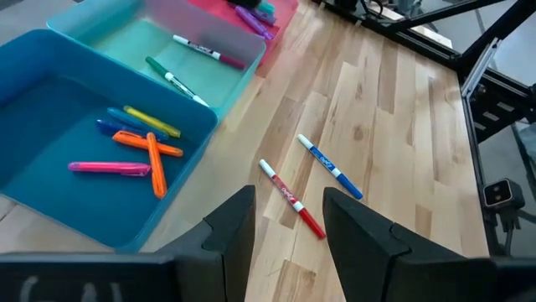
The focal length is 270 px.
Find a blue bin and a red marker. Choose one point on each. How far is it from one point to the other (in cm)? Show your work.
Blue bin: pixel (62, 83), depth ≈ 37.2 cm
Red marker: pixel (298, 206), depth ≈ 37.0 cm
Difference across the image ≈ 36.8 cm
Depth difference = 37.2 − 37.0 = 0.2 cm
Total distance = √(difference across the image² + depth difference²) = √(36.8² + 0.2²) = 36.8 cm
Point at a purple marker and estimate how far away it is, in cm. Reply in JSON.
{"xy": [243, 13], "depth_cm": 57.4}
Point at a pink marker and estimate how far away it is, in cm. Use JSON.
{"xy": [131, 169], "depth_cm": 32.6}
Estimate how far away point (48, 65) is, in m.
0.360
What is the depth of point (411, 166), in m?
0.486
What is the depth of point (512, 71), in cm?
271.5
